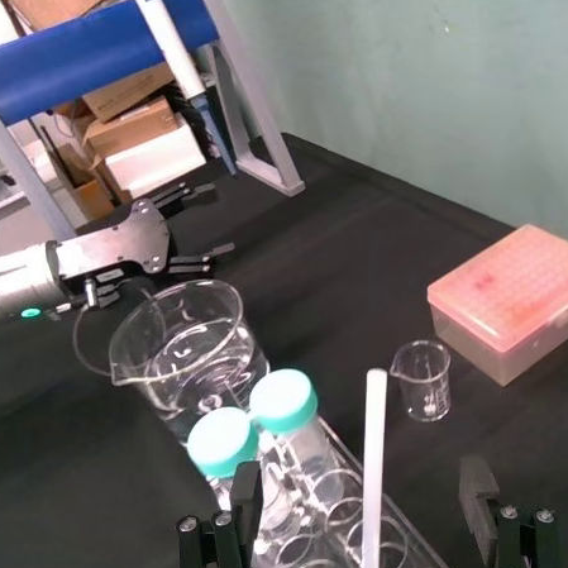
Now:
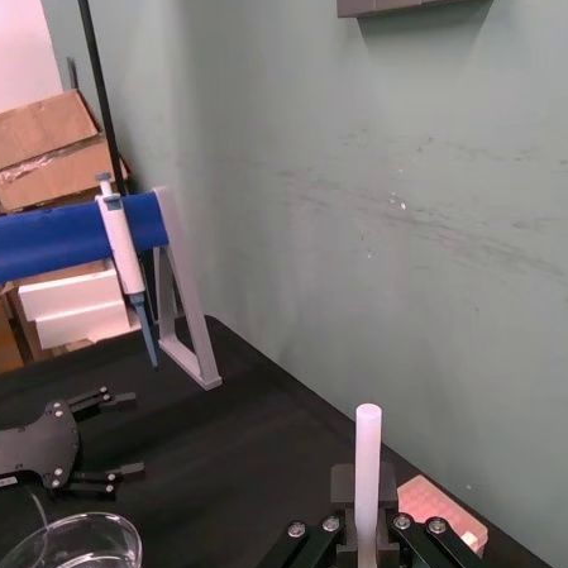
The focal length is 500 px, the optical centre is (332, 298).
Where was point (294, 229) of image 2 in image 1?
[357, 24]
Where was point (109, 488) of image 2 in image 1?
[205, 268]
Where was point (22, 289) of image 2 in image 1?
[109, 160]
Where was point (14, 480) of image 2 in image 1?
[120, 272]
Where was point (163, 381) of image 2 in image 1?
[247, 196]
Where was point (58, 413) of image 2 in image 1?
[144, 210]
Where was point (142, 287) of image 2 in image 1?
[203, 90]
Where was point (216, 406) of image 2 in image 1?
[303, 208]
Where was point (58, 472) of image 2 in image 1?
[156, 259]
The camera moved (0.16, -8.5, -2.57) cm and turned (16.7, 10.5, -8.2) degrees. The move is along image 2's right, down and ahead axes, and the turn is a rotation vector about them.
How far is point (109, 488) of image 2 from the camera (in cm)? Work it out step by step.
In image 1: (205, 268)
Lens distortion: small
Without the rotation = (205, 268) rotated by (-16.7, -10.5, 8.2) degrees = (93, 392)
Shift in y = 392 - 488 = -96 px
Pixels from centre = 392 - 298 = 94 px
Depth = (focal length × move down - pixels from centre × move ahead) / shift = (500 × (-8.5) - 94 × (-2.57)) / (-96) = (-4250 - (-241.58)) / (-96) = -4008.42 / (-96) = 41.8 cm
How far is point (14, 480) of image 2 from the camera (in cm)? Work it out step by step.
In image 1: (120, 272)
Lens distortion: small
Without the rotation = (120, 272) rotated by (-16.7, -10.5, 8.2) degrees = (-9, 383)
Shift in y = 383 - 480 = -97 px
Pixels from centre = 383 - 298 = 85 px
Depth = (focal length × move down - pixels from centre × move ahead) / shift = (500 × (-8.5) - 85 × (-2.57)) / (-97) = (-4250 - (-218.45)) / (-97) = -4031.55 / (-97) = 41.6 cm
